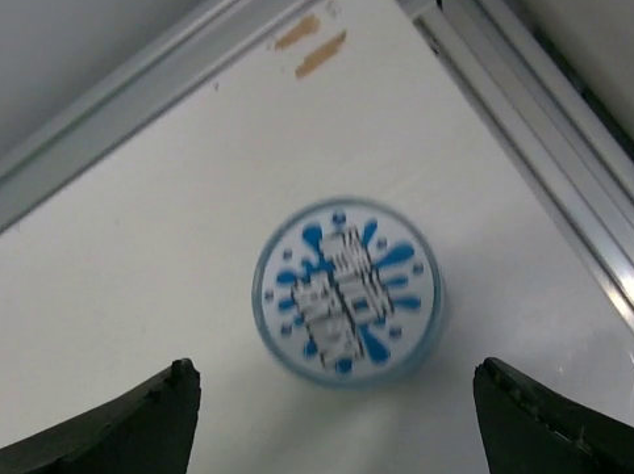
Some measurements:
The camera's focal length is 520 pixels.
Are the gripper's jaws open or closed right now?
Open
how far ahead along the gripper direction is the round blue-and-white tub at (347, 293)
~2.9 cm
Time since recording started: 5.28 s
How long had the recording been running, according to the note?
5.28 s
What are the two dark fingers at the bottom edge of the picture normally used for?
They are used to grasp and hold objects.
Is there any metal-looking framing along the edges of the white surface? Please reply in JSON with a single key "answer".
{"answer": "yes"}
